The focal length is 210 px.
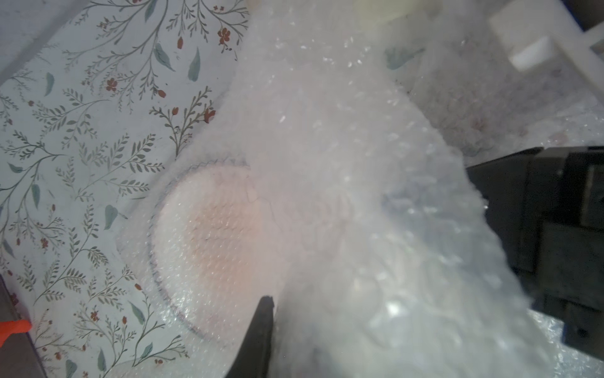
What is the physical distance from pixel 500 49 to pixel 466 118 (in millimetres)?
49

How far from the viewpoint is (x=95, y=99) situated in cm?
25.1

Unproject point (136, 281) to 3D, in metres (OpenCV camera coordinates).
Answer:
(-0.188, 0.110, 0.263)

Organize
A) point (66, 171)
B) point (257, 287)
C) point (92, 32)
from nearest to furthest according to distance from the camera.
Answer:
point (257, 287), point (92, 32), point (66, 171)

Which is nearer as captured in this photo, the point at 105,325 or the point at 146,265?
the point at 146,265

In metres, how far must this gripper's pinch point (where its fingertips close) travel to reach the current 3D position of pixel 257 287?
0.13

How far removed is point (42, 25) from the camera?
0.25 metres

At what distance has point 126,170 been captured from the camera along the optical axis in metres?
0.25

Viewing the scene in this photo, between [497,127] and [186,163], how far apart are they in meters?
0.28

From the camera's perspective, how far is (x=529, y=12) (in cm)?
14.9

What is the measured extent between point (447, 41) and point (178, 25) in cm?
24.8

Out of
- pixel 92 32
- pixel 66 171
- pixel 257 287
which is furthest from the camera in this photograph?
pixel 66 171

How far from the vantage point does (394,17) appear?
0.17 metres

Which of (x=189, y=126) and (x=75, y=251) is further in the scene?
(x=75, y=251)

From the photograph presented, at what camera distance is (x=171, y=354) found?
0.26m

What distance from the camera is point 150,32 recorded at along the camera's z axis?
0.741 feet

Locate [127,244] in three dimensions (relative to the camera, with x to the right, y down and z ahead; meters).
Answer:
(-0.197, 0.067, 0.261)

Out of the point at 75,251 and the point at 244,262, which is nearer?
the point at 244,262

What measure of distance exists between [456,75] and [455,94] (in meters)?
0.01

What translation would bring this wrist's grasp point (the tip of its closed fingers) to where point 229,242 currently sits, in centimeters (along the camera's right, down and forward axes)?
(-6.1, 0.3, 12.7)

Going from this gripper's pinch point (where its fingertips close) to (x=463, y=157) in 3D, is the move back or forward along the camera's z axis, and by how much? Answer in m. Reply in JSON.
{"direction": "forward", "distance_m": 0.072}

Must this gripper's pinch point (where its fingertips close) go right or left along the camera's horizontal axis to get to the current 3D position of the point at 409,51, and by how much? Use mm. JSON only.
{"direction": "right", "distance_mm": 97}

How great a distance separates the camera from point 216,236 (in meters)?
0.23

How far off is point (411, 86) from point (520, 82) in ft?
0.24

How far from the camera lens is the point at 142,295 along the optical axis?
26.3 cm

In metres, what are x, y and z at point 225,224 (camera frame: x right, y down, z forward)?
(-0.065, 0.036, 0.222)
